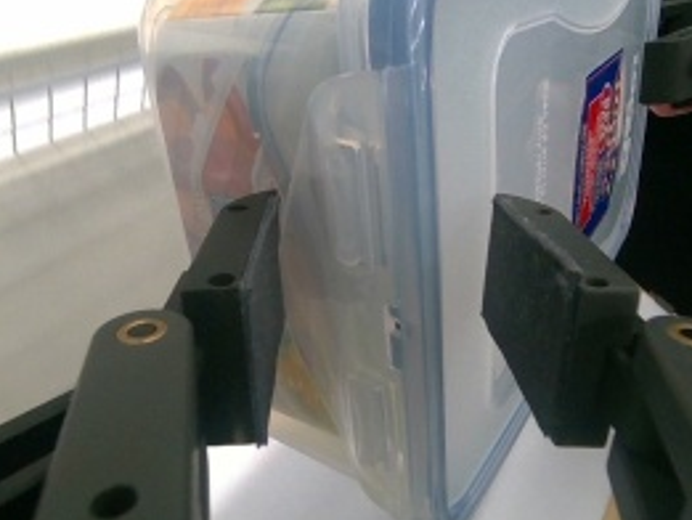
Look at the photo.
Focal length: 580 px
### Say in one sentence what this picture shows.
A clear plastic food container with a lid is seen up close between the two black fingers of a gripper.

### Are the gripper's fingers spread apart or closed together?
Spread apart

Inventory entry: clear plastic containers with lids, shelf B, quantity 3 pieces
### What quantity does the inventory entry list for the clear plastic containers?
3 pieces

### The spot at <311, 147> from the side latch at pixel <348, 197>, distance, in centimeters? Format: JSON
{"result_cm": 1.3}

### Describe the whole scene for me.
A see-through plastic container with a pale lid and a bluish rim fills the middle of the view, with a red and blue label on the lid and some orange-red shapes showing through its side. Black gripper fingers come in from the left and right. Behind it are a pale surface and a bright area on the left, with a dark area on the right.

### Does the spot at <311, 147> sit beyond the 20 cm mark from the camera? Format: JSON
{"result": false}

